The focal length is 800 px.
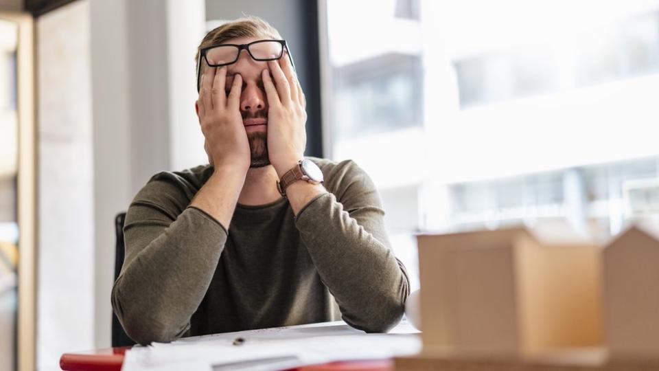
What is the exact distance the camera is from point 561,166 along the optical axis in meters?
5.25

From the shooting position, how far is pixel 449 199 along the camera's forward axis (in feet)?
18.5

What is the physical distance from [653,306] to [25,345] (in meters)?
3.69

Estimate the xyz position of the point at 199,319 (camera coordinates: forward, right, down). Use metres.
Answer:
(1.61, -0.26, 0.27)

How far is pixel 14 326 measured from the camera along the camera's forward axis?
3.77m

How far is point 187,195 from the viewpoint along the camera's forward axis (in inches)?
62.0

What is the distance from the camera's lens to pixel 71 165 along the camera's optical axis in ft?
12.9

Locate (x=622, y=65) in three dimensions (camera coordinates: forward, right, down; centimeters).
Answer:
(494, 182, -74)

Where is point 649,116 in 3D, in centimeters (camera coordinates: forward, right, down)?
(427, 172, -37)

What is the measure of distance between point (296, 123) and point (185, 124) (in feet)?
3.90

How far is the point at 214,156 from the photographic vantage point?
1.53m

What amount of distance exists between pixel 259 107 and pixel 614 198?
11.3 feet

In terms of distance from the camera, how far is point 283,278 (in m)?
1.56

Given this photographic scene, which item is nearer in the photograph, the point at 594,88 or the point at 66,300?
the point at 66,300

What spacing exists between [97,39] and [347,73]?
954mm

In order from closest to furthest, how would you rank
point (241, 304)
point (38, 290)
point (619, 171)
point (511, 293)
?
point (511, 293)
point (241, 304)
point (38, 290)
point (619, 171)

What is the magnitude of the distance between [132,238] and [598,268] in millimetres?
1041

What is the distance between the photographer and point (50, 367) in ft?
12.4

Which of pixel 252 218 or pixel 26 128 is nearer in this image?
pixel 252 218

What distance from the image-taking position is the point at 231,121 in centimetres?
153

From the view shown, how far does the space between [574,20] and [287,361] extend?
384 centimetres

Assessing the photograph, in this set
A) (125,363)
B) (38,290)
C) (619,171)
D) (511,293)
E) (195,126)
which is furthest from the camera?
(619,171)

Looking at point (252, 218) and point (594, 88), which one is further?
point (594, 88)
